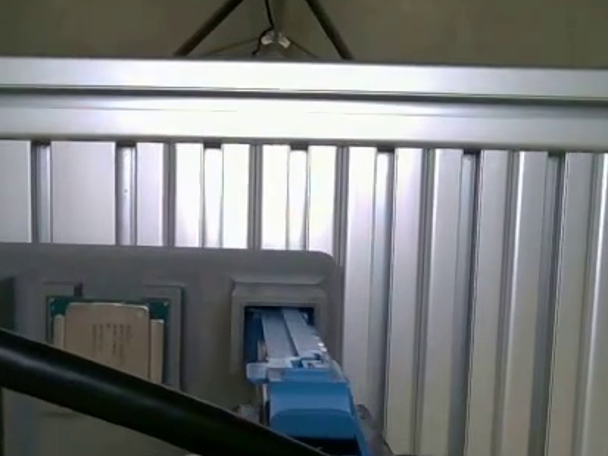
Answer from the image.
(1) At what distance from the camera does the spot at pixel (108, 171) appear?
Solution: 26.4 cm
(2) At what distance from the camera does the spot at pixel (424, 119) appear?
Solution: 27.9 cm
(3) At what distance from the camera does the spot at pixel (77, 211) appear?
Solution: 26.2 cm
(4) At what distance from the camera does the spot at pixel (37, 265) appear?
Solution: 25.3 cm
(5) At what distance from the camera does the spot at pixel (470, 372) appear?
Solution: 28.0 cm
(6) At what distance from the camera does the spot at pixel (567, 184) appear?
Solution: 28.5 cm
